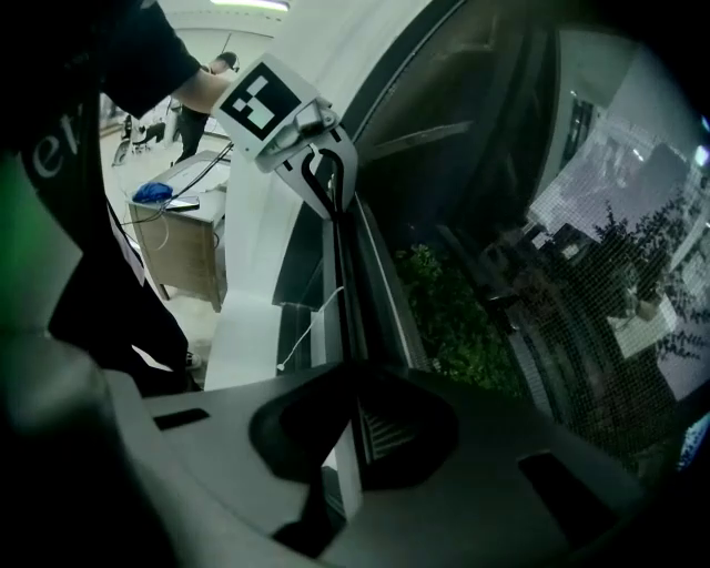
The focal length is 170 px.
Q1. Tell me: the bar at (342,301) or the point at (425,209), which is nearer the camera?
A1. The bar at (342,301) is closer to the camera.

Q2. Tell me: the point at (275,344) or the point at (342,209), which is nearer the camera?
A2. The point at (342,209) is closer to the camera.

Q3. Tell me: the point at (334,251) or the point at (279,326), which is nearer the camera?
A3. The point at (334,251) is closer to the camera.

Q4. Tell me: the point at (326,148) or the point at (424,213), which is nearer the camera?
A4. The point at (326,148) is closer to the camera.

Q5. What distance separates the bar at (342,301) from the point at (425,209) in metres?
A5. Roughly 0.442 m.

